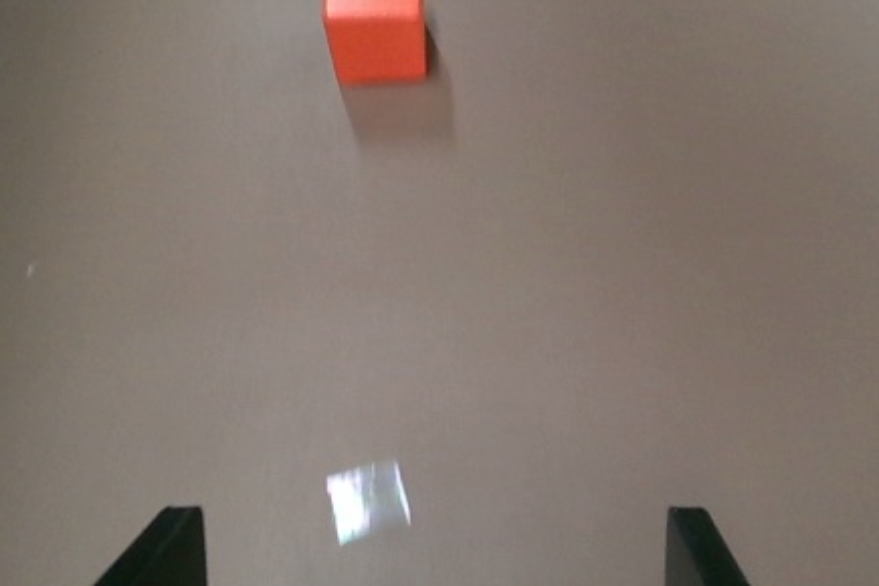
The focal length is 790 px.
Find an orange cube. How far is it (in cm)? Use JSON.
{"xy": [374, 27], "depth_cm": 39.9}
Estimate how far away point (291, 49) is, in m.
0.45
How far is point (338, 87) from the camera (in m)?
0.43
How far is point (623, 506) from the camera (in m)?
0.31
